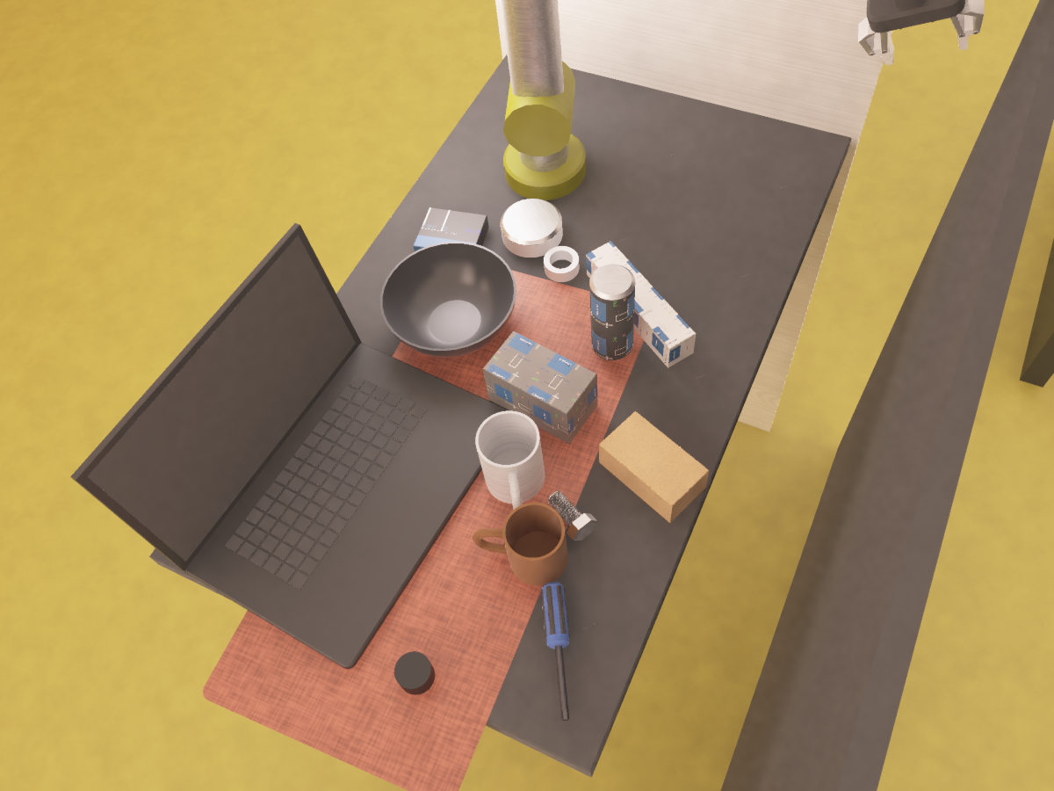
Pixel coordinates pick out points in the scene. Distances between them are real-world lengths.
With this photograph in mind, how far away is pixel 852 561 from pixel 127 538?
1707 millimetres

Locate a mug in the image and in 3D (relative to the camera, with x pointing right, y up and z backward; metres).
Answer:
[510, 447], at (-0.019, -0.063, -1.078)

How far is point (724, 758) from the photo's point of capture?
170.4 cm

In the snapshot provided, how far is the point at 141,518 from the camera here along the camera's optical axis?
944 millimetres

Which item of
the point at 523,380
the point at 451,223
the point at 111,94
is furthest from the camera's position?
the point at 111,94

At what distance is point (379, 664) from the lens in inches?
38.09

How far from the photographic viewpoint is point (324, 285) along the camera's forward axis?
42.30 inches

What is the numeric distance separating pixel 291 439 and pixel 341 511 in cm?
12.3

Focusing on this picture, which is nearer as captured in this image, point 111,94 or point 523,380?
point 523,380

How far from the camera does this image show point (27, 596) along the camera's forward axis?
1.99 metres

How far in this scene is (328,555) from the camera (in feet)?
3.36

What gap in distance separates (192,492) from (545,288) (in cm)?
51.7

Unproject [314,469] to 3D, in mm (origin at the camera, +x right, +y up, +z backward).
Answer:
(-255, -89, -1084)

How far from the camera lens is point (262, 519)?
1.05m

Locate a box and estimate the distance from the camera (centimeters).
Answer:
(653, 466), 101.3 centimeters

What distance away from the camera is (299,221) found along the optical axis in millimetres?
2519

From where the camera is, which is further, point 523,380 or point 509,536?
point 523,380

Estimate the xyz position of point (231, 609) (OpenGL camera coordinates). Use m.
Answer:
(-0.636, -0.460, -1.938)

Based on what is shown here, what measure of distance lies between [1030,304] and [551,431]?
163.6 centimetres
